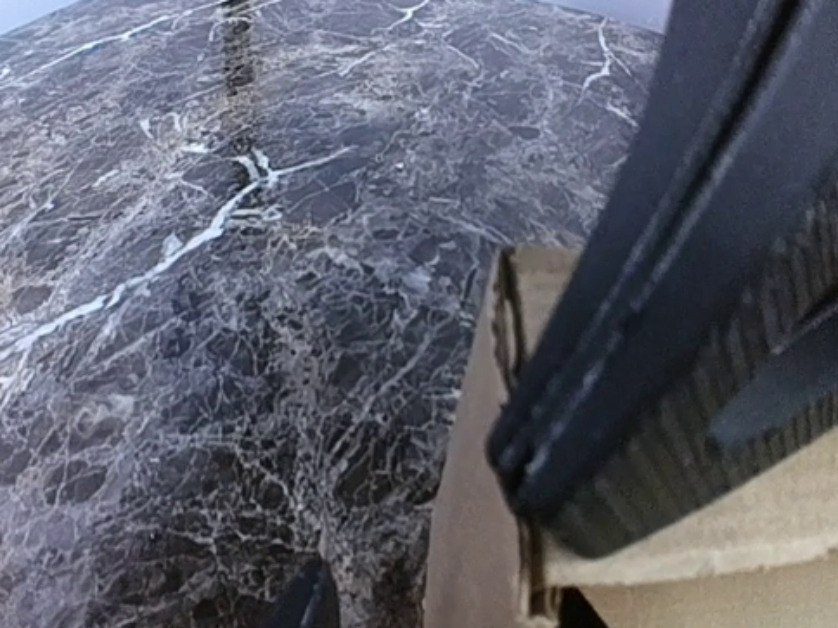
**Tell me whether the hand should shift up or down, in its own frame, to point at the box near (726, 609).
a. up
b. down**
b. down

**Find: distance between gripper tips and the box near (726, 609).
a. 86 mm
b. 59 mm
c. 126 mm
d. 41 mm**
a. 86 mm

